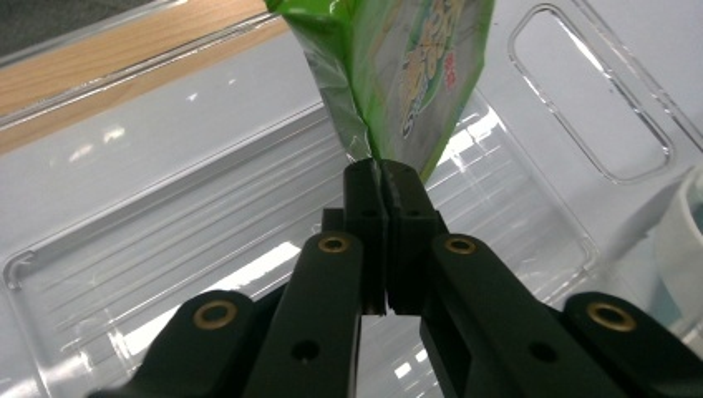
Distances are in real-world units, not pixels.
What's the length of the vector from pixel column 279, row 178 to pixel column 383, row 219? Round it.
11 centimeters
How far from the camera would you say pixel column 407, row 375 is? Round it.
17 centimeters
Which object lies further away from the lens, pixel column 383, row 219 or pixel column 72, row 156?
pixel column 72, row 156
For this image, determine the depth of pixel column 219, row 68. Round it.
20 centimeters
